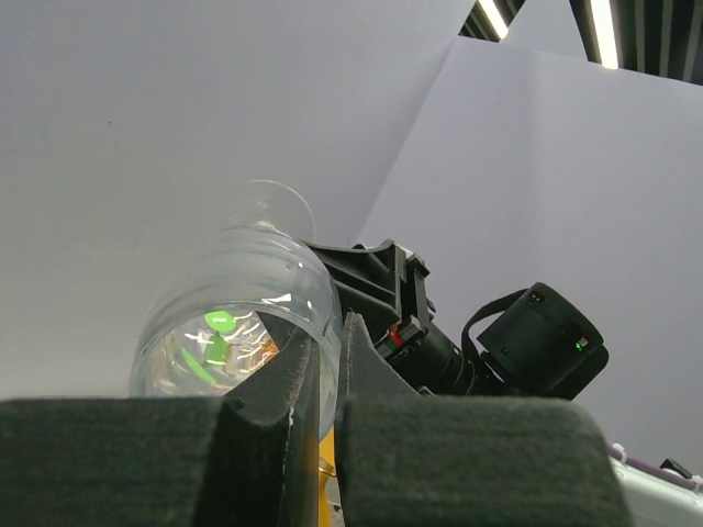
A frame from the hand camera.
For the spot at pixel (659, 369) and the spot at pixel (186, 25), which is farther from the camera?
the spot at pixel (659, 369)
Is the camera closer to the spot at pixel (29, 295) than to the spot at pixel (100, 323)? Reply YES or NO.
YES
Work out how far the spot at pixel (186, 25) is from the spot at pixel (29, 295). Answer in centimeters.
44.0 centimeters
